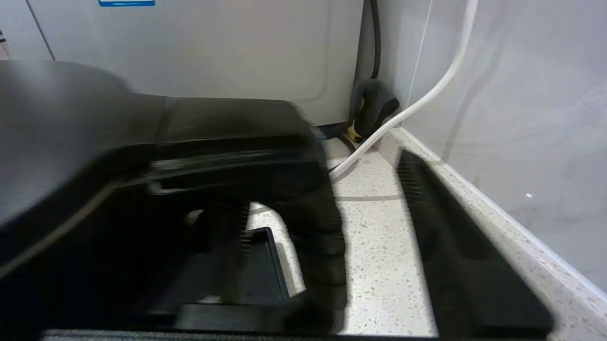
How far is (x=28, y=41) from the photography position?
0.26m

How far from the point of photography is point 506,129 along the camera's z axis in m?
0.25

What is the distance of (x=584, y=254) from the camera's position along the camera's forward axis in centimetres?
21.0

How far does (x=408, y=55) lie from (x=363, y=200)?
0.565ft

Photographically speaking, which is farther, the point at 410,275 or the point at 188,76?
the point at 188,76

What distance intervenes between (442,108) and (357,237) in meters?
0.16

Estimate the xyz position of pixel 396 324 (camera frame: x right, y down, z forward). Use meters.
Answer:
(0.068, 0.112, 0.228)

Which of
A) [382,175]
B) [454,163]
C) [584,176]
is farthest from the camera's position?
[382,175]

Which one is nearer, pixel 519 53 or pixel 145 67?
pixel 519 53

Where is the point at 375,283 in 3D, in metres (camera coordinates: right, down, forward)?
(0.058, 0.091, 0.255)

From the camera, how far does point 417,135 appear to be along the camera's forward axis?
1.159 feet

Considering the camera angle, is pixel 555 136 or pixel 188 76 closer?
pixel 555 136

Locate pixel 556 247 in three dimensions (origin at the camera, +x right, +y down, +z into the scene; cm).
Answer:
(18.8, 5.5, 22.6)

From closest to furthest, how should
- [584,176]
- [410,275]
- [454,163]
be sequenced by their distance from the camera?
1. [584,176]
2. [410,275]
3. [454,163]

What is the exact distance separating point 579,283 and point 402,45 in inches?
10.88

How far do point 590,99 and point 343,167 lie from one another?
0.20m

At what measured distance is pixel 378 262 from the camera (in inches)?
10.71

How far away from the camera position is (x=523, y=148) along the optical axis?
240 millimetres

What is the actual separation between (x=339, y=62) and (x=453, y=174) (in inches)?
7.34

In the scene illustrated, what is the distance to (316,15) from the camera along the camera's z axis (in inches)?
12.95

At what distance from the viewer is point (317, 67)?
36.6cm

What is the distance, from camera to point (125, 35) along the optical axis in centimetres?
28.1

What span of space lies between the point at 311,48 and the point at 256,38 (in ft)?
0.21
